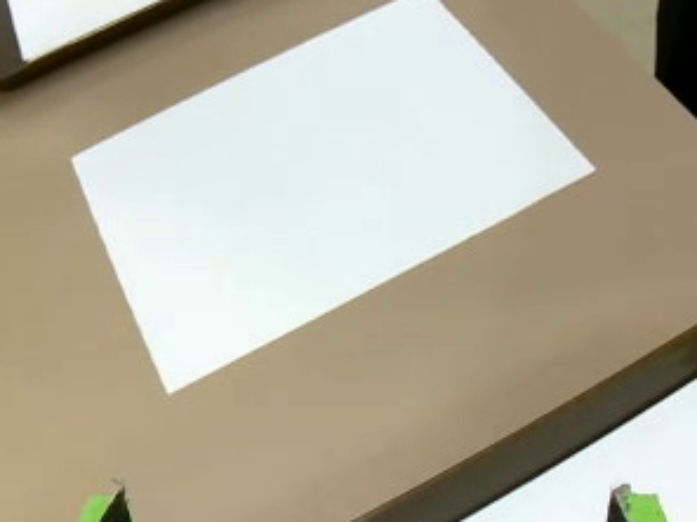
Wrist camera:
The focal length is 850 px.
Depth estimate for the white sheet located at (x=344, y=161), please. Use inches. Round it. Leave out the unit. 22
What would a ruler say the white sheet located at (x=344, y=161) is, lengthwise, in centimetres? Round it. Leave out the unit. 29
